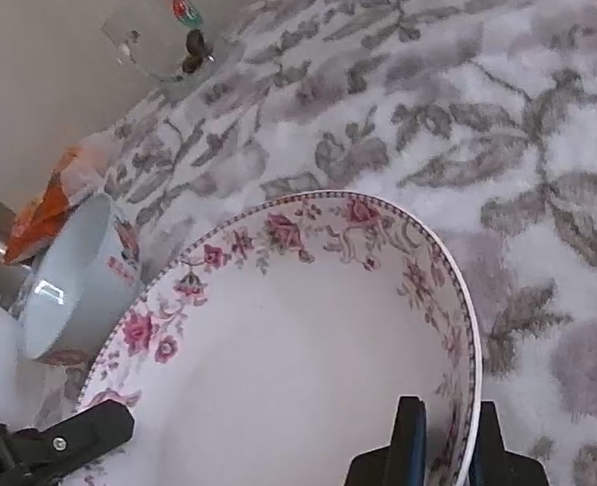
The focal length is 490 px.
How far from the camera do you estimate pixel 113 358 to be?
8.40 inches

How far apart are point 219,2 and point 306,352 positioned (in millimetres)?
535

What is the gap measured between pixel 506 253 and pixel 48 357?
0.251 m

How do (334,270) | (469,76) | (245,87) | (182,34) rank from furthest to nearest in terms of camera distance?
(182,34) > (245,87) > (469,76) > (334,270)

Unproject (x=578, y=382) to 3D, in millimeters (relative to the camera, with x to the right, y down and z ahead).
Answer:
(83, 42, 127)

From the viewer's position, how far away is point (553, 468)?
0.118 metres

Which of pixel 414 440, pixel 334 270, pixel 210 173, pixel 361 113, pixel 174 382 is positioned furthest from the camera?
pixel 210 173

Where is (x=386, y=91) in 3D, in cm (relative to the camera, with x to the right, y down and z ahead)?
(4.6, -8.6, 26.7)

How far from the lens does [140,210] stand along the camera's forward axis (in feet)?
1.275

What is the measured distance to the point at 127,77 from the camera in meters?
0.600

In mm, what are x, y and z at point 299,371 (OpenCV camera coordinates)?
(-1, 46, 173)

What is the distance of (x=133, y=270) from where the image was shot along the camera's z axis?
0.288 metres

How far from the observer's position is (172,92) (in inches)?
19.13

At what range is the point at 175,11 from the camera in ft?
1.419

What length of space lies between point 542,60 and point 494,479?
0.676ft

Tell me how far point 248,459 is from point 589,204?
0.507 feet

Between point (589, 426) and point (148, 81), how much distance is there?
629mm

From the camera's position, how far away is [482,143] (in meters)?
0.203

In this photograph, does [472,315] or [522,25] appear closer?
[472,315]

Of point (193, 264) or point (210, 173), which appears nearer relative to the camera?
point (193, 264)

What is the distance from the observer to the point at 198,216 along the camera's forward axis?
1.049 ft

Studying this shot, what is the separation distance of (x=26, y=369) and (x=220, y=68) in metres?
0.333

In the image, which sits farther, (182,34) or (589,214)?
(182,34)
